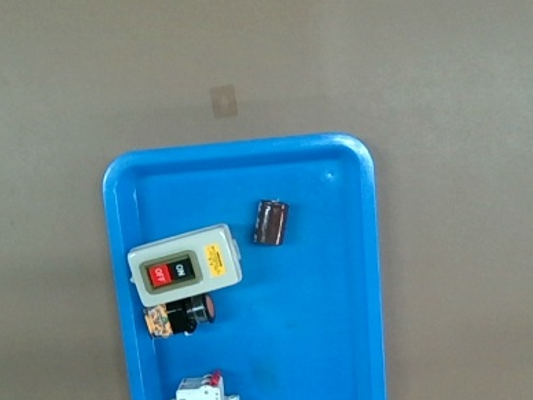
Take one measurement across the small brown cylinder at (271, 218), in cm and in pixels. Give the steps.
True size ≈ 4.3 cm
Opposite edges: (267, 245), (274, 201)
Size in the image = √((274 − 267)² + (245 − 201)²) = 45 px
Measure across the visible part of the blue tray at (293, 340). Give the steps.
True size ≈ 26.0 cm
Opposite edges: (120, 312), (379, 291)
Size in the image = √((379 − 120)² + (312 − 291)²) = 260 px
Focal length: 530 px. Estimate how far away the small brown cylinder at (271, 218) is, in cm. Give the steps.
Depth = focal length × true size ÷ size in the image = 530 × 4.3 ÷ 45 = 50.6 cm
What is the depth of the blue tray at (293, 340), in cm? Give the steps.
Depth = focal length × true size ÷ size in the image = 530 × 26.0 ÷ 260 = 53.0 cm
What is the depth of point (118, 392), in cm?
58.6
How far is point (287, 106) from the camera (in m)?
0.53
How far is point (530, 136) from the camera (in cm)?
52.8
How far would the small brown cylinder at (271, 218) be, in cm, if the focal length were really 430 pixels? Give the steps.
Depth = focal length × true size ÷ size in the image = 430 × 4.3 ÷ 45 = 41.1 cm
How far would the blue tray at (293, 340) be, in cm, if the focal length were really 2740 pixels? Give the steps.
Depth = focal length × true size ÷ size in the image = 2740 × 26.0 ÷ 260 = 274.0 cm
